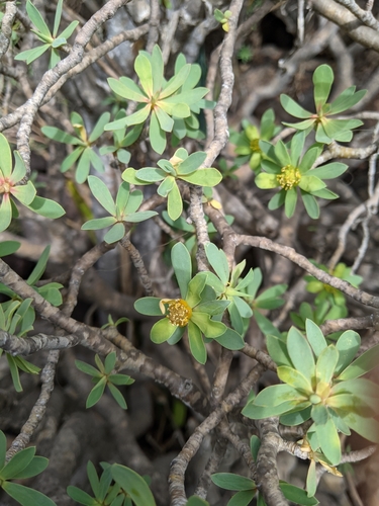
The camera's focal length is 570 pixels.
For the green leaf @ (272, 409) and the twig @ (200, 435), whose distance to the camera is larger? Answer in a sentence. The twig sits farther back.
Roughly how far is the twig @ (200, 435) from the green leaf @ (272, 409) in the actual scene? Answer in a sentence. I'd say 64 mm.
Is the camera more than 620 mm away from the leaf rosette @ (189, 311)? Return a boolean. false
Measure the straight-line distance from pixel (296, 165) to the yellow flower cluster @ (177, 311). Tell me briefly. Around 146 mm.
